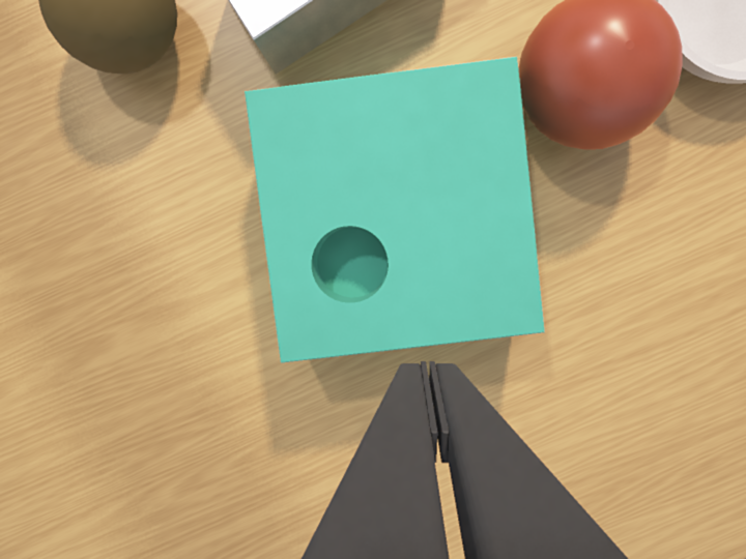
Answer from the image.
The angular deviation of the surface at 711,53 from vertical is 90 deg.
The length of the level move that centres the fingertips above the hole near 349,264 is 3.4 cm.
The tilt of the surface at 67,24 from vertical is 52 deg.
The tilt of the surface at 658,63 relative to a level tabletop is 24 deg.
